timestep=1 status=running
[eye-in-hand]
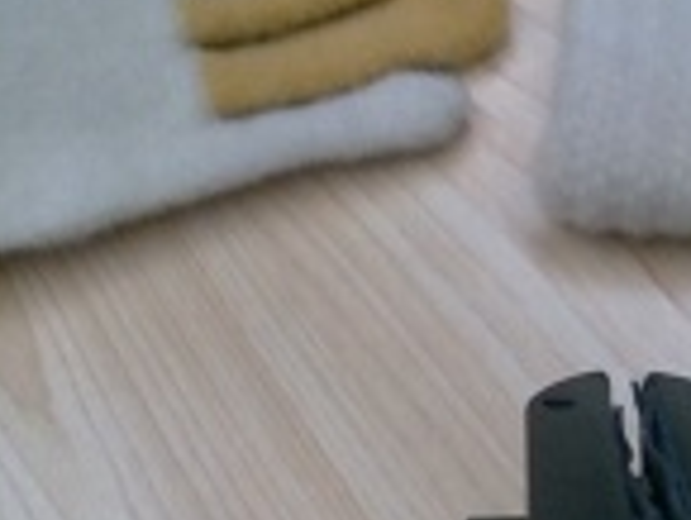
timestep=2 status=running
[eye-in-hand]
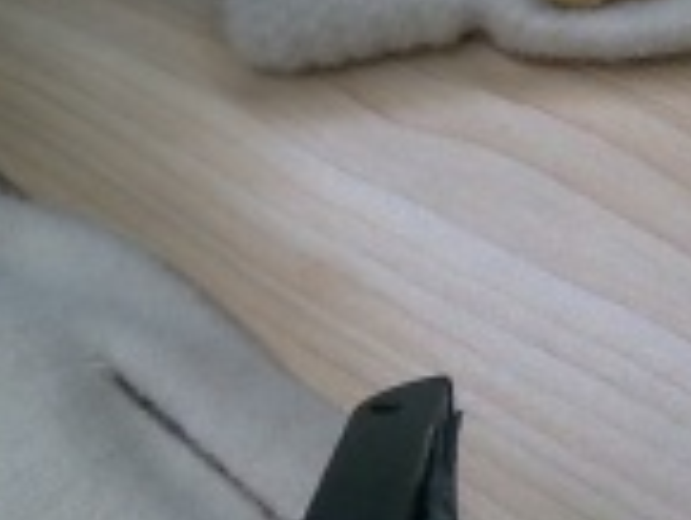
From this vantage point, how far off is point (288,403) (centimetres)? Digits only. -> 18.2
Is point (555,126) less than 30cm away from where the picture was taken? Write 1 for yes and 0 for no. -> 1
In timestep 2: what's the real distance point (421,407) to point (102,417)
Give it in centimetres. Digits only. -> 8.6
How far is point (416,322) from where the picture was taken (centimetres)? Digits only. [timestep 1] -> 19.7
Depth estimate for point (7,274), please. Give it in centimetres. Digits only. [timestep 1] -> 21.9
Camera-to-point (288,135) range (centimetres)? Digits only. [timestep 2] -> 22.6
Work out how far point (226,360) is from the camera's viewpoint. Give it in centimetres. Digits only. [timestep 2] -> 18.6
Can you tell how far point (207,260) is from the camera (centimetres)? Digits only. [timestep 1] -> 21.2
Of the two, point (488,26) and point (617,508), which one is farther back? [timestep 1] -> point (488,26)
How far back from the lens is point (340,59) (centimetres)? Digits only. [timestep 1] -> 21.6
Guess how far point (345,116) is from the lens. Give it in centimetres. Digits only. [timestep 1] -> 21.5
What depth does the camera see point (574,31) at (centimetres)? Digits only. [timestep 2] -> 21.6
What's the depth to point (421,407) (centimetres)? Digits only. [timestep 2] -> 9.6
